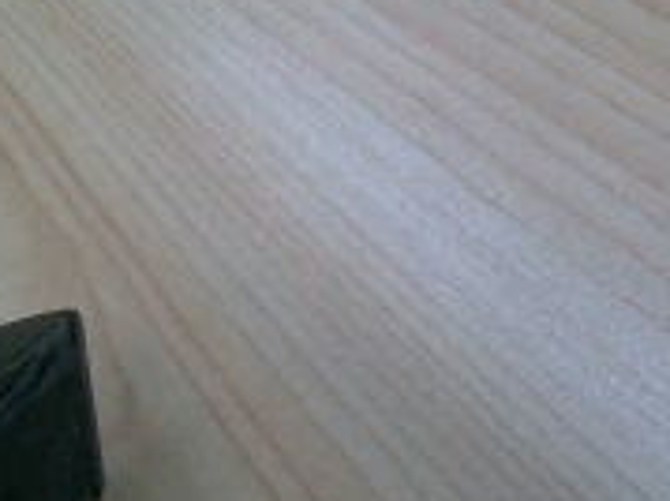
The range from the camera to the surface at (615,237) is 4.2 inches.
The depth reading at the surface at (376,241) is 4.3 inches.
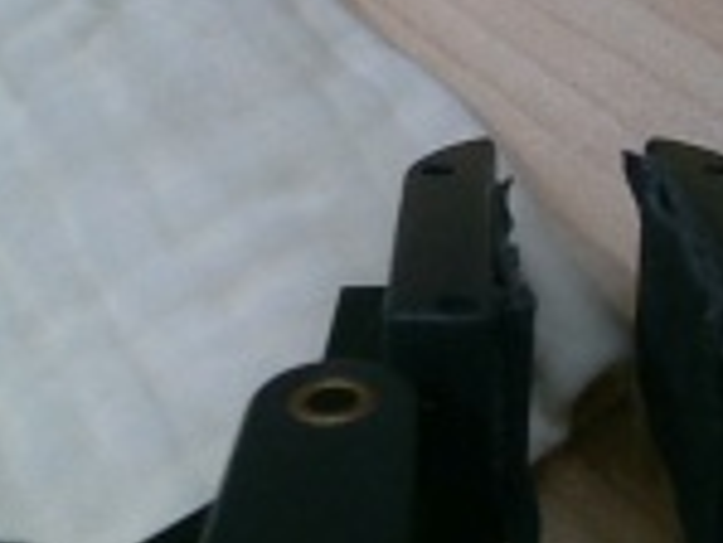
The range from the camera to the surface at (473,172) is 3.5 inches.
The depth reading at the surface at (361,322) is 3.3 inches.
